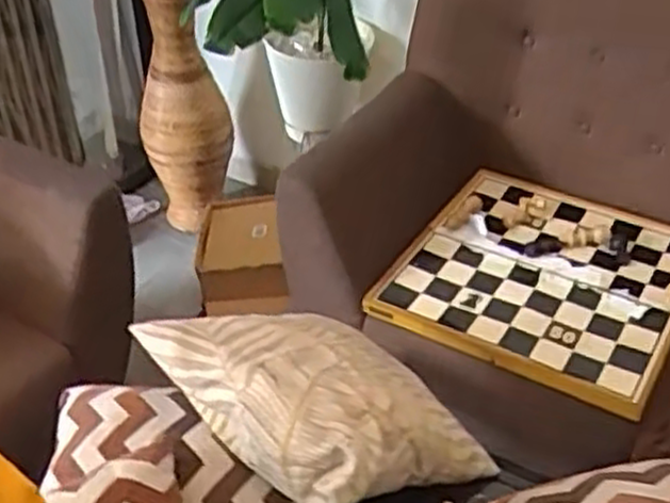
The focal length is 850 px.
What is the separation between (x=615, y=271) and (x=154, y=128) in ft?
4.357

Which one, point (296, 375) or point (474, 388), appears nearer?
point (296, 375)

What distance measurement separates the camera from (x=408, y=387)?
3.424 ft

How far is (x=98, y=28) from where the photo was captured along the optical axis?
8.730 feet

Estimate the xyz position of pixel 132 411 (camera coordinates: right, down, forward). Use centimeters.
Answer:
(-25.0, 19.8, 106.6)

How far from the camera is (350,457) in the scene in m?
0.874

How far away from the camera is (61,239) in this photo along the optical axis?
1465 mm

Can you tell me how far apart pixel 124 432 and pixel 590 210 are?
99.5 centimetres

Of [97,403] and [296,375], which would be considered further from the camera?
[97,403]

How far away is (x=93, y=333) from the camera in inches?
56.86

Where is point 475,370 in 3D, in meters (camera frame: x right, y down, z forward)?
(0.238, 0.201, 1.436)

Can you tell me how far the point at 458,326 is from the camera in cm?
145.6

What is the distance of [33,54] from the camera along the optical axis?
8.379ft

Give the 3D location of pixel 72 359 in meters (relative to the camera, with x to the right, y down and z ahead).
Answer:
(-0.434, 0.179, 1.436)

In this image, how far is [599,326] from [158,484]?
817 mm

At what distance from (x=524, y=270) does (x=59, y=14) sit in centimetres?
188.7

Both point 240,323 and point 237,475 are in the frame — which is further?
point 240,323

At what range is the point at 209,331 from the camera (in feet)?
3.455

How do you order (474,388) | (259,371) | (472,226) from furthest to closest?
(472,226) > (474,388) > (259,371)

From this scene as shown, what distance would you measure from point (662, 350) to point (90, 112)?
207.4cm

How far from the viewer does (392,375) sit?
1.045 metres

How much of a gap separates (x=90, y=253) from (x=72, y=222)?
2.34 inches

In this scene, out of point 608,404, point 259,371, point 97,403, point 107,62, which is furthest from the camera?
point 107,62
